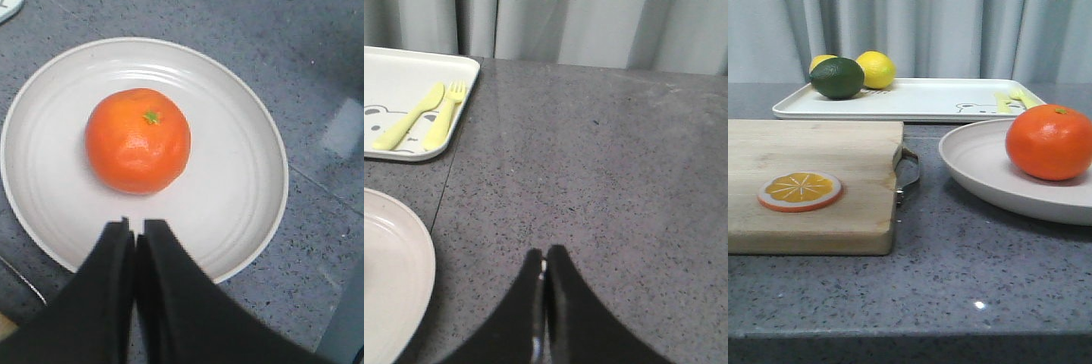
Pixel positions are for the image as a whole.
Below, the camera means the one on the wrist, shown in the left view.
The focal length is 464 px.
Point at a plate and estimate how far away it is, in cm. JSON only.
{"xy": [50, 193], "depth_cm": 31.9}
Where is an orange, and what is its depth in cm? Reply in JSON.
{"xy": [137, 140], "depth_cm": 29.0}
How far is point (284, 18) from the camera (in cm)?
44.7
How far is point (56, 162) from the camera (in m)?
0.334
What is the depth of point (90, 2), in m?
0.422
